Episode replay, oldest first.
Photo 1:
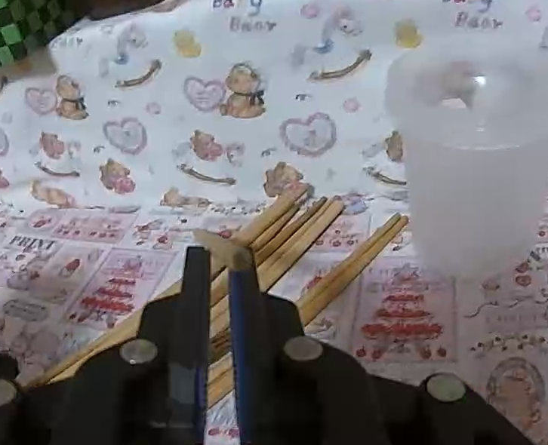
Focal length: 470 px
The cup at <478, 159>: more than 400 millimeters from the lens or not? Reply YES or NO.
NO.
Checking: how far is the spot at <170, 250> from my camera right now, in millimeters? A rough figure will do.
307 millimeters.
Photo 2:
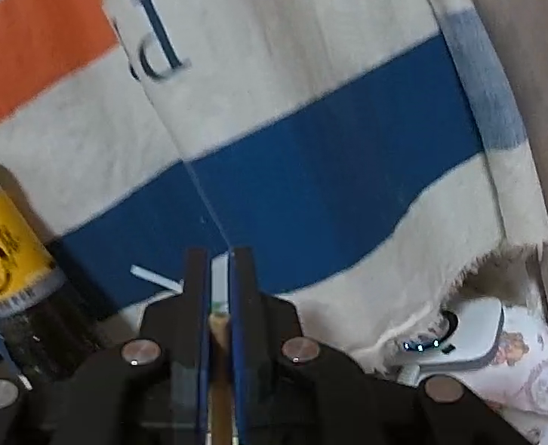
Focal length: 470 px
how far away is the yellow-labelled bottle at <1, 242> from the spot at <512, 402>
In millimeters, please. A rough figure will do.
308 millimeters.
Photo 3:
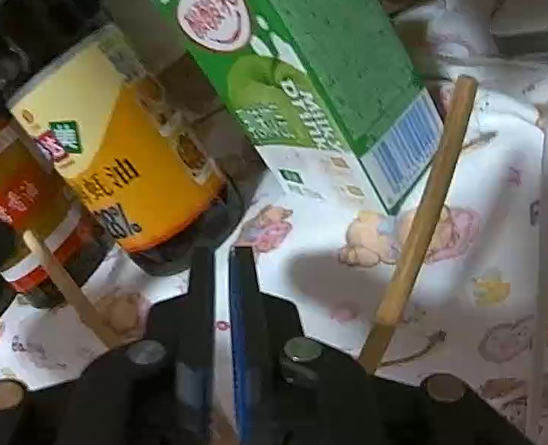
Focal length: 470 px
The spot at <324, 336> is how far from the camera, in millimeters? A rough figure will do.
174 millimeters.
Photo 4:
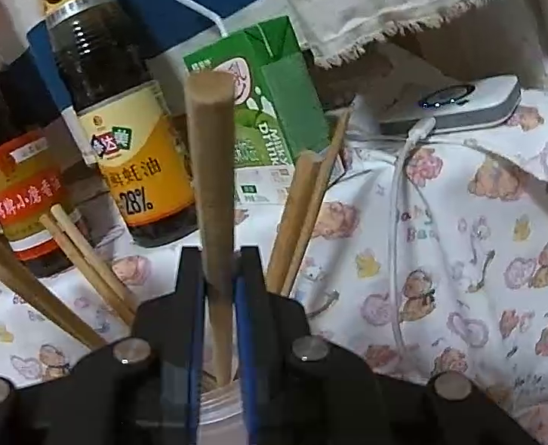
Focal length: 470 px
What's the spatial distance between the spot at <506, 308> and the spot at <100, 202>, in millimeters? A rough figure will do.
335 millimeters.
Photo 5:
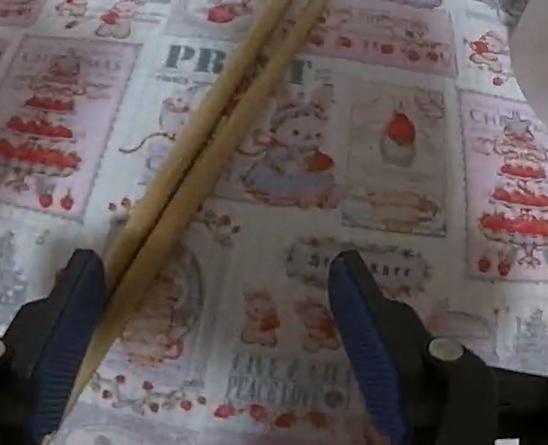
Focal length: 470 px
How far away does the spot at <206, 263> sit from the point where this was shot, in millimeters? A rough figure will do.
135 millimeters.
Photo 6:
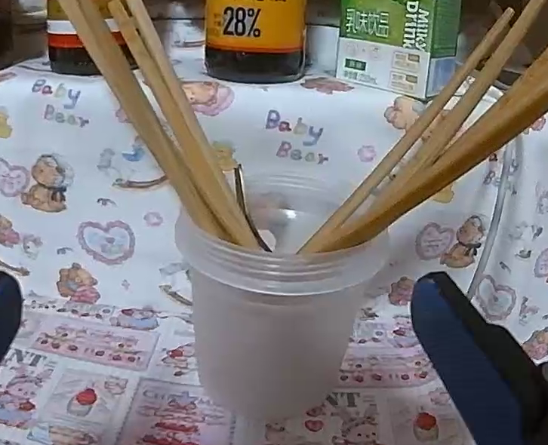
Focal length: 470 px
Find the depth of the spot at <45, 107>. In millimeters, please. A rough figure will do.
226 millimeters.
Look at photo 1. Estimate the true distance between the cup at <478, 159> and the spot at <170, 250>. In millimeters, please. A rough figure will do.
205 millimeters.
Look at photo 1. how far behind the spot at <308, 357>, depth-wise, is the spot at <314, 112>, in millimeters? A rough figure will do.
203 millimeters.
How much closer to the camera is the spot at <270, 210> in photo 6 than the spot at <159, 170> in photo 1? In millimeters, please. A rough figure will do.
76 millimeters.
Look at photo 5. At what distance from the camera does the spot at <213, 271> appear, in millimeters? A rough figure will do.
134 millimeters.
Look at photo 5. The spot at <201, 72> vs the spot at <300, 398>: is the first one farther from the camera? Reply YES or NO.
YES.
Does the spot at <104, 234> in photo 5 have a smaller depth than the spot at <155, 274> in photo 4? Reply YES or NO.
YES.
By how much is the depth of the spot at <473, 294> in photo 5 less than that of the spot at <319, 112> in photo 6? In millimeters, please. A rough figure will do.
99 millimeters.
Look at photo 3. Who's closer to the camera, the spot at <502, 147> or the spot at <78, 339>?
The spot at <502, 147>.
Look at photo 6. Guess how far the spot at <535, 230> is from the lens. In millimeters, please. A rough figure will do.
276 millimeters.
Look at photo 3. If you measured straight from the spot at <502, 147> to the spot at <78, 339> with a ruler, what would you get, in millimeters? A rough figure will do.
201 millimeters.
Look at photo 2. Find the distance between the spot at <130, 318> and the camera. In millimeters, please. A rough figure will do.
287 millimeters.
